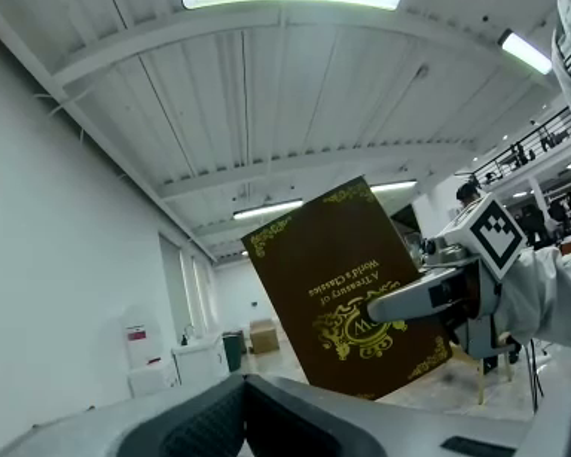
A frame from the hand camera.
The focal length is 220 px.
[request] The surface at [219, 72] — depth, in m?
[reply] about 1.562 meters
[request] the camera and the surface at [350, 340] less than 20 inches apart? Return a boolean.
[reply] true
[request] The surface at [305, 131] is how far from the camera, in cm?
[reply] about 259.0 centimeters
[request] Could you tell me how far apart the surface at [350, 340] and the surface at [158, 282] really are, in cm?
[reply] about 270.4 centimeters
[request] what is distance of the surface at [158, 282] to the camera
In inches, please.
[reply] about 92.6 inches
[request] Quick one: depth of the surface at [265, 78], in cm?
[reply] about 175.6 centimeters
